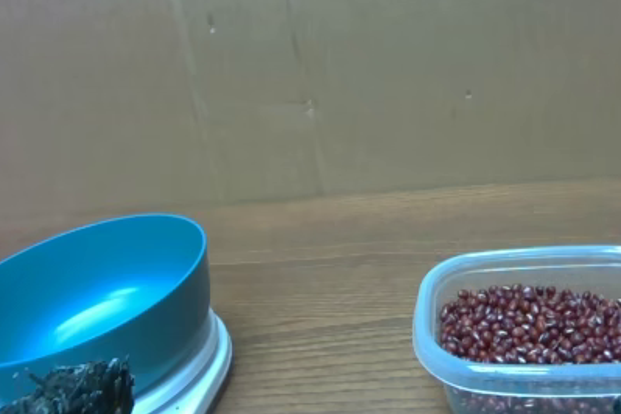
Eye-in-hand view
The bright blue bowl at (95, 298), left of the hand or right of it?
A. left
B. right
A
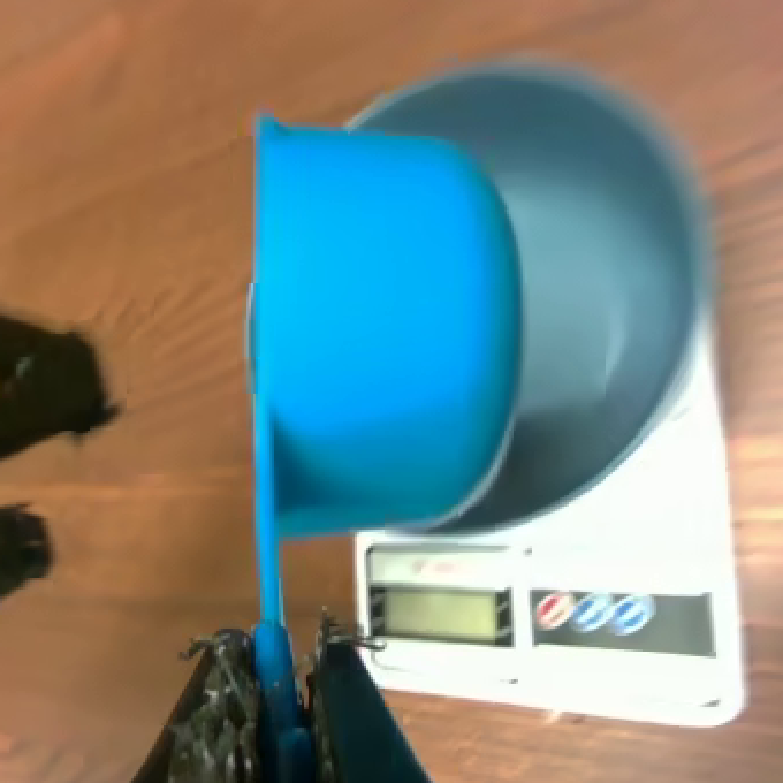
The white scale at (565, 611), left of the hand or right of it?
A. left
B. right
B
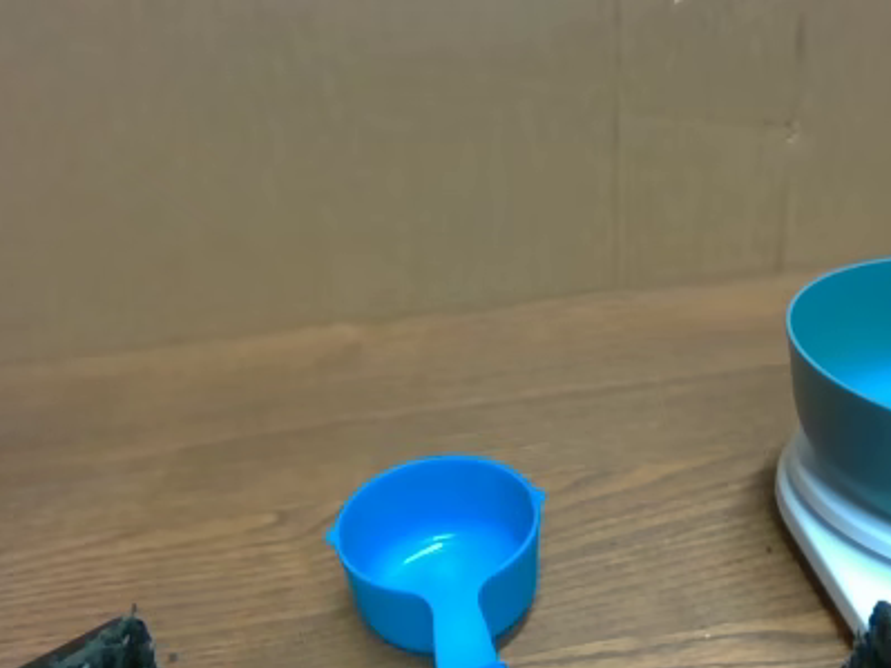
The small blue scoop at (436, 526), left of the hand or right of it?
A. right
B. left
B
